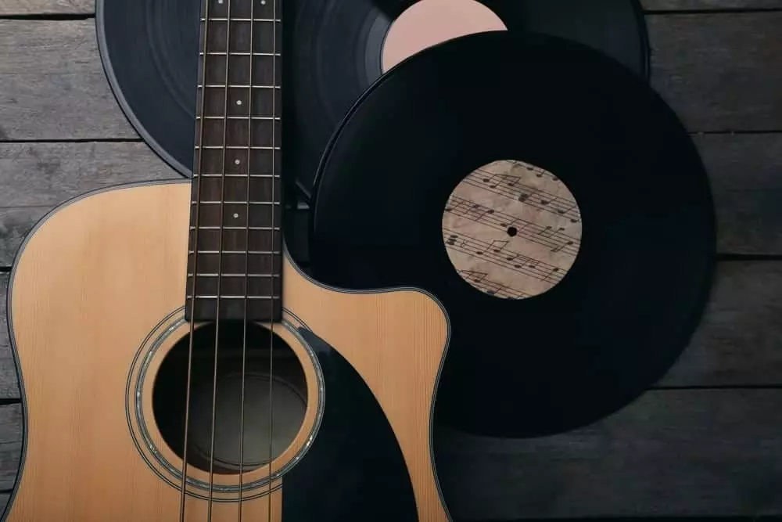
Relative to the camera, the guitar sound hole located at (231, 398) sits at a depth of 59.9 centimeters.
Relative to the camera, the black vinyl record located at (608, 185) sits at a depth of 61.1 centimeters.
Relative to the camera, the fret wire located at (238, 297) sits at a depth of 54.9 centimeters.
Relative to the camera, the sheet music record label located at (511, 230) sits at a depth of 62.1 centimeters.
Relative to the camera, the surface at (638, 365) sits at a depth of 62.4 centimeters.
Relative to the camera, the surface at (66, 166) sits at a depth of 66.5 centimeters.
